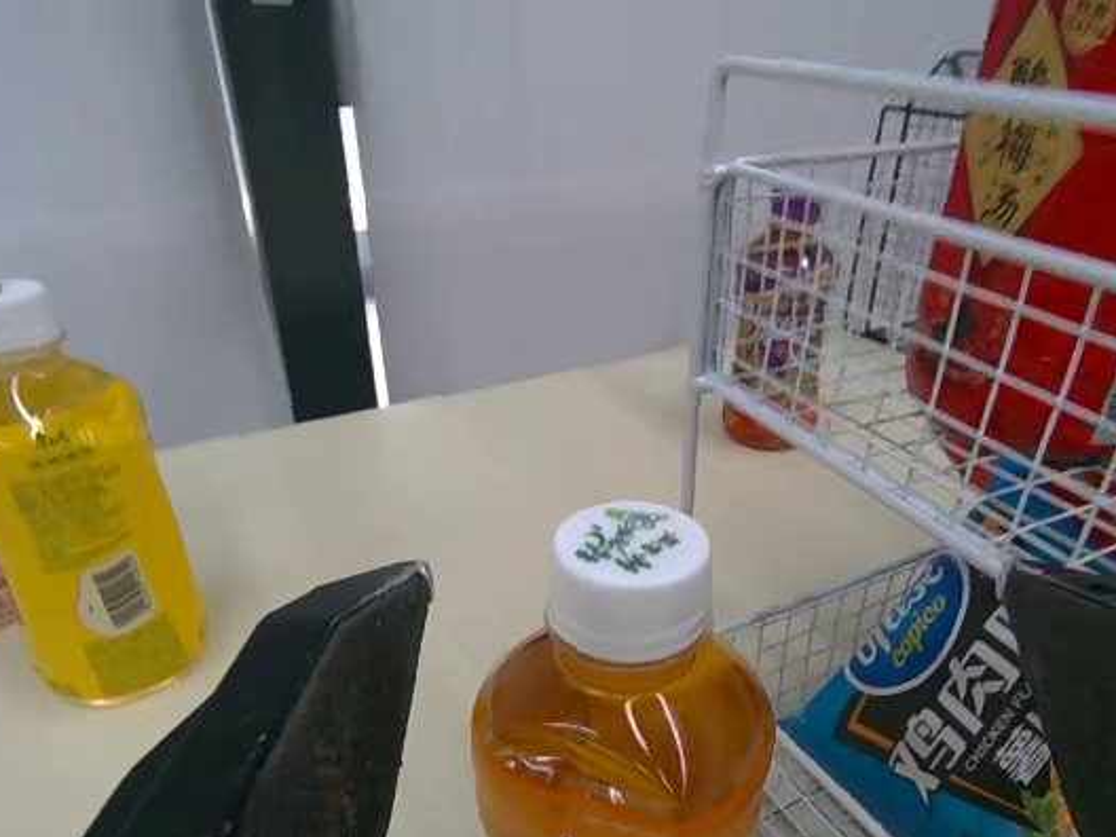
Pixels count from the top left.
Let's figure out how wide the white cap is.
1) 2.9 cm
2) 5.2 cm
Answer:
1
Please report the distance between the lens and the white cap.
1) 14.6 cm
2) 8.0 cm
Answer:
1
